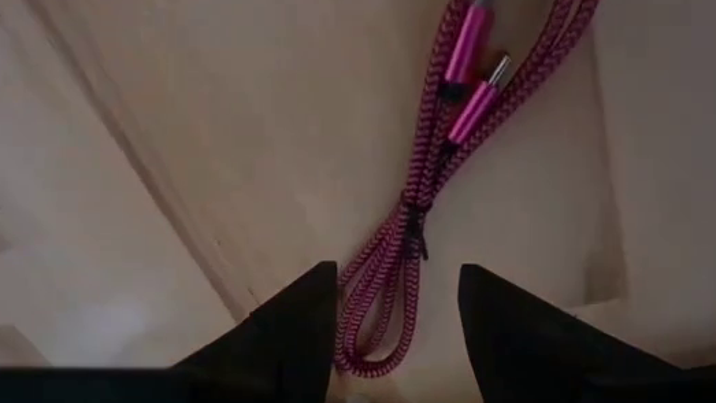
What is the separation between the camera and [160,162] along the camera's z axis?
14.7 cm

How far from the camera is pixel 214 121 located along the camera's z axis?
0.139 m

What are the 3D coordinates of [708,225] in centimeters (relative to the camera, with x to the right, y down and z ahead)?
(11.8, 0.8, 14.6)

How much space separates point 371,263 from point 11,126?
0.126m

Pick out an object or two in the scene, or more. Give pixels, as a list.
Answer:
- red cable (472, 139)

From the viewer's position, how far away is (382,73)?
0.130 m

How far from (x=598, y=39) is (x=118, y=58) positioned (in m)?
0.138

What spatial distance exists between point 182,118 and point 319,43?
4.9cm

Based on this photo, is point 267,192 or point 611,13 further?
point 267,192

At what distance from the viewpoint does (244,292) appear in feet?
0.558

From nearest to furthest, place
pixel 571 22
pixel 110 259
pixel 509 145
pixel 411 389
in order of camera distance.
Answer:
1. pixel 571 22
2. pixel 509 145
3. pixel 110 259
4. pixel 411 389

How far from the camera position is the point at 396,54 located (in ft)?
0.418

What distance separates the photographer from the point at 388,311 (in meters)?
0.168

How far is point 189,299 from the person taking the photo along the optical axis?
0.173 m

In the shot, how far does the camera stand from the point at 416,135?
13.4 centimetres

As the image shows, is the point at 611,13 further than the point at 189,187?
No

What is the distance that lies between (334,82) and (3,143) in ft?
0.367

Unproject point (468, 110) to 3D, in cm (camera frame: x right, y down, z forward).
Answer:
(3.2, -2.6, 12.7)
